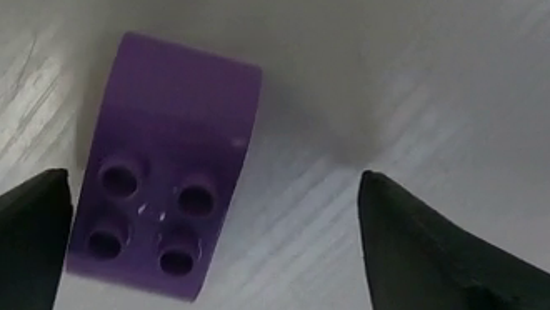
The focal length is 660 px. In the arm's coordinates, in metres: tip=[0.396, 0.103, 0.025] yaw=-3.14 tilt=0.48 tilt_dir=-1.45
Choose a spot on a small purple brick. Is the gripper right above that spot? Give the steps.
Small purple brick: pixel (177, 114)
Spot straight below the gripper: (212, 189)
Offset right in the image ≈ -0.006 m
Offset up in the image ≈ 0.022 m
Image right, in the arm's axes = (cos(yaw), sin(yaw)) = (cos(-3.14), sin(-3.14)) = (-1.000, -0.002)
Image up, in the arm's axes = (-sin(yaw), cos(yaw)) = (0.002, -1.000)
Move = offset right × image right + offset up × image up = -0.006 × (-1.000, -0.002) + 0.022 × (0.002, -1.000) = (0.006, -0.022) m
New position = tip + move = (0.396, 0.103) + (0.006, -0.022) = (0.402, 0.081) m
Distance to move = √(0.006² + (-0.022)²) = 0.023 m
Lined up (within 0.02 m)? 0.023 ≥ 0.02, so no
